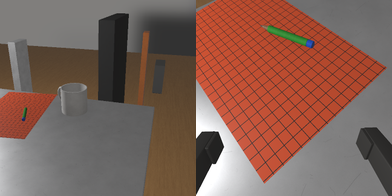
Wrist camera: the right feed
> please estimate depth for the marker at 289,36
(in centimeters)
21.8 centimetres
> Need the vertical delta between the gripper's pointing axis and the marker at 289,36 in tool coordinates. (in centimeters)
5.0 centimetres up
